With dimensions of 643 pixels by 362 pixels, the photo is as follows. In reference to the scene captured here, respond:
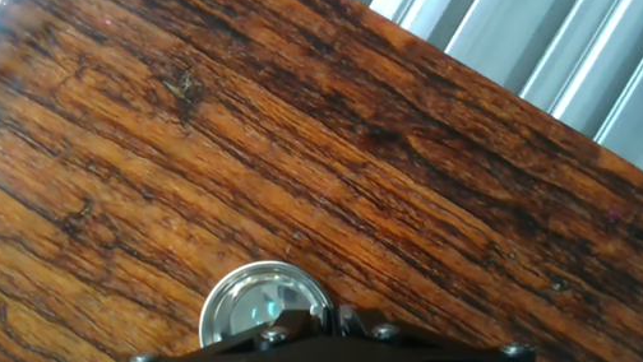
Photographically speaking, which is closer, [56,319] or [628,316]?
[628,316]

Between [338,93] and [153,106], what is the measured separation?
9.0 centimetres

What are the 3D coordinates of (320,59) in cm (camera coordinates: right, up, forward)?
(0.0, 5.8, 27.3)

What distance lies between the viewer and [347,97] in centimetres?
27.3

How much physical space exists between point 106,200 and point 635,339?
0.259m

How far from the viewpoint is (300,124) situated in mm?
275

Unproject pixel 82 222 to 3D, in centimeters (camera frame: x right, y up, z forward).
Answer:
(-11.6, -2.0, 28.7)

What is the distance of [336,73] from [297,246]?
0.085m

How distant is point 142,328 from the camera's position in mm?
287

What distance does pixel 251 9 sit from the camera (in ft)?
0.899

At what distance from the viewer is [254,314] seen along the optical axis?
10.49 inches

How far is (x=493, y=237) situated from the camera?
270 mm

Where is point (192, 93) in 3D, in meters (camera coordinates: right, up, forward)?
(-0.062, 0.042, 0.279)

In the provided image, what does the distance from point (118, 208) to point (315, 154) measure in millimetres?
99

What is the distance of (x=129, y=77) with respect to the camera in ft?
0.921

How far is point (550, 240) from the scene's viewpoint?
26.8cm

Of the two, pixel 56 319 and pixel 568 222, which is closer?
pixel 568 222

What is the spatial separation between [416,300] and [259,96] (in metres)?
0.123

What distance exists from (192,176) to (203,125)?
0.025 m

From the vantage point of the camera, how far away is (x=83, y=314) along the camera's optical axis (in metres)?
0.289
